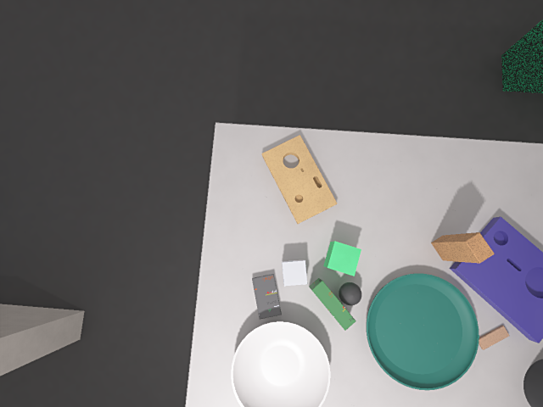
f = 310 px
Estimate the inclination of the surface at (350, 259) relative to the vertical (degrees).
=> 90 deg
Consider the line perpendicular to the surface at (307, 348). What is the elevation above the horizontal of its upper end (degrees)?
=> 56 deg
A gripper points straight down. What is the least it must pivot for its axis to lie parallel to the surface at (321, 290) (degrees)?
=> 89 deg
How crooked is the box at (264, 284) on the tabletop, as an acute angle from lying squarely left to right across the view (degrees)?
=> 79 deg
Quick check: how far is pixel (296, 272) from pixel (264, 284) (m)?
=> 0.07 m
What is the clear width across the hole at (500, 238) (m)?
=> 0.03 m
